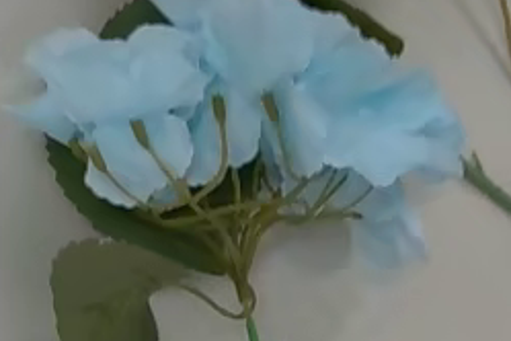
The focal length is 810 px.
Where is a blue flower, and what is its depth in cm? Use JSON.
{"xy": [132, 116], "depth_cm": 24.2}
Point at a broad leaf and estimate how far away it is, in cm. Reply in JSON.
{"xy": [107, 335], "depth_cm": 28.0}
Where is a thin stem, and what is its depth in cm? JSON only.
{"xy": [251, 331], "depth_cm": 29.9}
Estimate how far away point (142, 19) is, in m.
0.28
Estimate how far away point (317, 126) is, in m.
0.24
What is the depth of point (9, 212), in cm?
28.0
